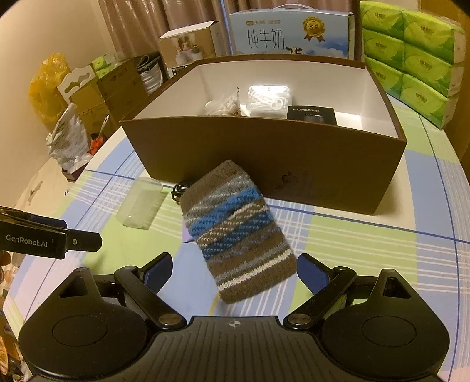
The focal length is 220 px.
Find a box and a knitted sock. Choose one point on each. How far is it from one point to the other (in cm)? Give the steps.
Box: pixel (183, 45), depth ≈ 41.5 cm
Knitted sock: pixel (248, 256), depth ≈ 22.1 cm
Difference in the image plane ≈ 45.1 cm
Depth difference = 41.5 - 22.1 = 19.4 cm
Distance = √(difference in the image plane² + depth difference²) = √(45.1² + 19.4²) = 49.1 cm
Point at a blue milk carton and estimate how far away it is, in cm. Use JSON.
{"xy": [291, 31], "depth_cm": 34.6}
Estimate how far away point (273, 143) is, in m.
0.208
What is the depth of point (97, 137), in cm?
102.0
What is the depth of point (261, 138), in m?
0.208
